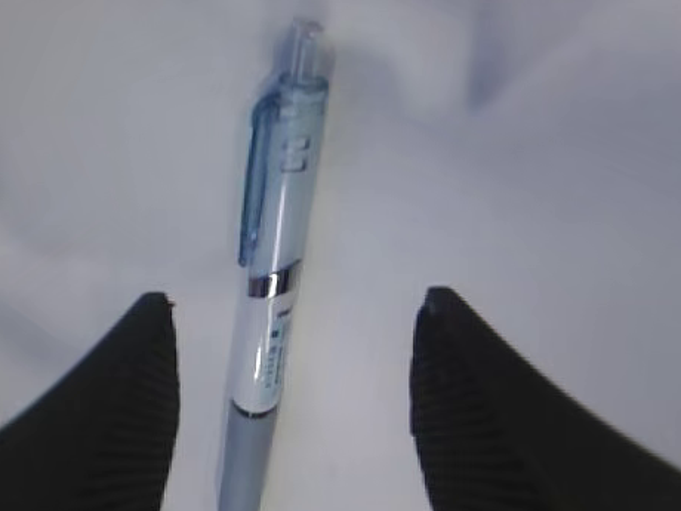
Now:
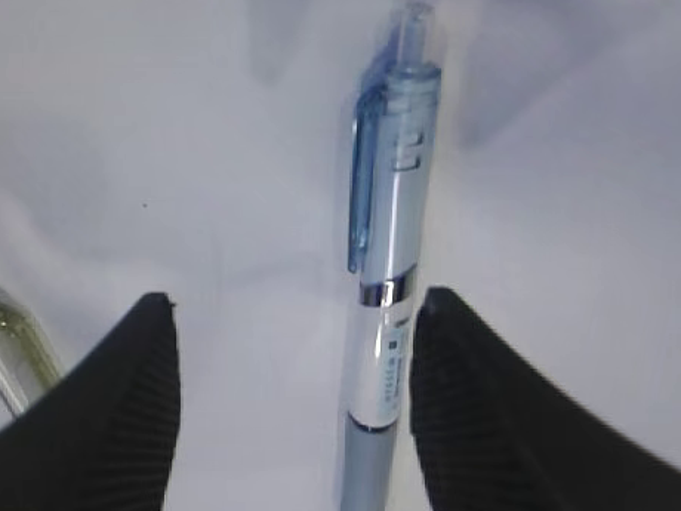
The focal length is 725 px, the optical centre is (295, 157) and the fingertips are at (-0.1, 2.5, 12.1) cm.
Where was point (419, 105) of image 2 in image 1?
[308, 114]
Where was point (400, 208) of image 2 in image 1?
[287, 206]
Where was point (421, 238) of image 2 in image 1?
[306, 235]
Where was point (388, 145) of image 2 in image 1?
[279, 148]
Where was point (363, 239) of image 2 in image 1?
[253, 235]
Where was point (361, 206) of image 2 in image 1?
[254, 204]
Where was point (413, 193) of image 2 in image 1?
[300, 193]
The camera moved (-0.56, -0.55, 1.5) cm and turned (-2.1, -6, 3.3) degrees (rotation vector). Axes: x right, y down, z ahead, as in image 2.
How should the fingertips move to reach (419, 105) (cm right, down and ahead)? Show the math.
Match in image 1: (308, 114)
Lens distortion: small
With the camera's turn undone = (308, 114) rotated by (2.1, 6, -3.3) degrees = (381, 84)
Parallax in x = 381 - 419 = -38 px
Pixels from centre = 381 - 295 = 86 px
Depth = (focal length * move right - pixels from centre * move ahead) / parallax = (725 * (-0.56) - 86 * 1.5) / (-38) = (-406 - 129) / (-38) = -535 / (-38) = 14.1 cm
Right of the camera = (x - centre x) * depth / focal length = (419 - 295) * 14.1 / 725 = 2.4 cm
Down from the camera = (y - centre y) * depth / focal length = (105 - 157) * 14.1 / 725 = -1.0 cm
From the fingertips = (right, down, depth) - fingertips = (2.4, -1.0, 14.1) - (-0.1, 2.5, 12.1) = (2.5, -3.5, 2.0) cm
Between the fingers? no
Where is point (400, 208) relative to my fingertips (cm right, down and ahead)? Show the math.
Match in image 1: (287, 206)
Lens distortion: small
With the camera's turn undone = (287, 206) rotated by (2.1, 6, -3.3) degrees = (365, 178)
Parallax in x = 365 - 400 = -35 px
Pixels from centre = 365 - 295 = 70 px
Depth = (focal length * move right - pixels from centre * move ahead) / parallax = (725 * (-0.56) - 70 * 1.5) / (-35) = (-406 - 105) / (-35) = -511 / (-35) = 14.6 cm
Right of the camera = (x - centre x) * depth / focal length = (400 - 295) * 14.6 / 725 = 2.1 cm
Down from the camera = (y - centre y) * depth / focal length = (208 - 157) * 14.6 / 725 = 1.0 cm
From the fingertips = (right, down, depth) - fingertips = (2.1, 1.0, 14.6) - (-0.1, 2.5, 12.1) = (2.2, -1.5, 2.5) cm
Between the fingers? no
